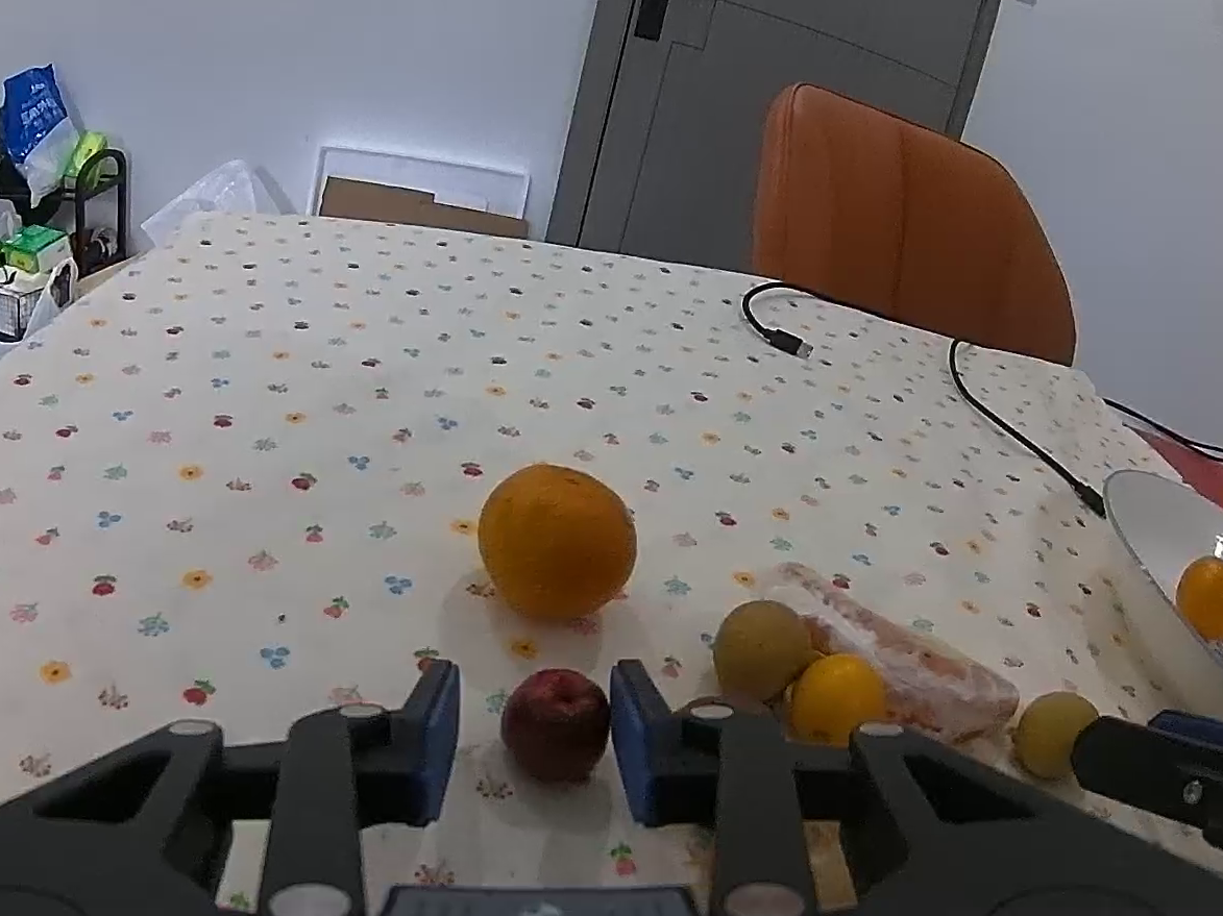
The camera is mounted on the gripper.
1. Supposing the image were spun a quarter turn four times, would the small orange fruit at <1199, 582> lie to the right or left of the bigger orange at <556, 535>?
right
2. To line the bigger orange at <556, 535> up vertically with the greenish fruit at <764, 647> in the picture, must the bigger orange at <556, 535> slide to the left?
no
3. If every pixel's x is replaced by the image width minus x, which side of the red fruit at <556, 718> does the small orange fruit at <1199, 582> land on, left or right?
left
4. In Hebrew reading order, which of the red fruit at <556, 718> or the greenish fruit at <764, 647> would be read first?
the greenish fruit
